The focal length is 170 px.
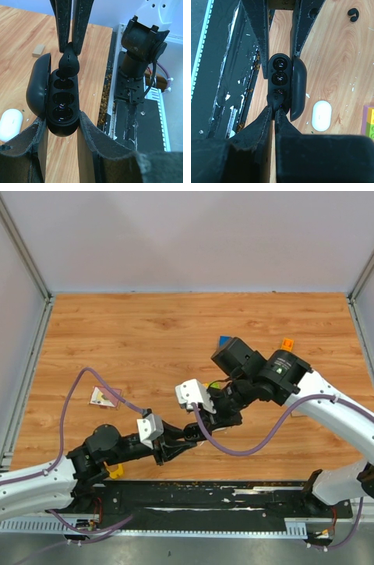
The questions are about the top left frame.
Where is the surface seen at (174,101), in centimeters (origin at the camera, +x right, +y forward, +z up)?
(19.9, 45.3, -2.4)

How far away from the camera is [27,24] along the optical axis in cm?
58.4

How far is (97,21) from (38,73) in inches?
25.72

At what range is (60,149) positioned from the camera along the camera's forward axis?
304 millimetres

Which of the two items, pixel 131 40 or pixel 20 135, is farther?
pixel 131 40

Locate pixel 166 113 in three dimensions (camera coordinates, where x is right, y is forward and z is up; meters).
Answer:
(0.167, 0.419, -0.050)

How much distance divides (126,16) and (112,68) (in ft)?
0.996

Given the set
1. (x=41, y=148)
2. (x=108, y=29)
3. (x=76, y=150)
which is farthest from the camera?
(x=108, y=29)

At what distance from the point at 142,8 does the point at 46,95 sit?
1.060 feet

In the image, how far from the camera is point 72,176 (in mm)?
278

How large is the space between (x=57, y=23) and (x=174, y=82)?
0.465m

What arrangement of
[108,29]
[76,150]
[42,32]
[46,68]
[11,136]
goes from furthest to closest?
[108,29] → [42,32] → [76,150] → [11,136] → [46,68]

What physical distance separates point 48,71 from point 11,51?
40.5cm

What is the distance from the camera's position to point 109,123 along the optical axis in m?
0.368

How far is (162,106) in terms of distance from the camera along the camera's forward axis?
16.99 inches

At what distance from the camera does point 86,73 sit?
463 mm

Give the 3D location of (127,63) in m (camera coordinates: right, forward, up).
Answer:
(0.086, 0.445, 0.068)

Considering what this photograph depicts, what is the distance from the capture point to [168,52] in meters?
0.618

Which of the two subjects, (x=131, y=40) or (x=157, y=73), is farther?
(x=157, y=73)

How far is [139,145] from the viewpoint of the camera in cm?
34.3

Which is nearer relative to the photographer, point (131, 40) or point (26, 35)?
point (131, 40)

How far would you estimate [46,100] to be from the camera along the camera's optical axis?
0.118 meters

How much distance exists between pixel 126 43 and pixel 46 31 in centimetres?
30.1
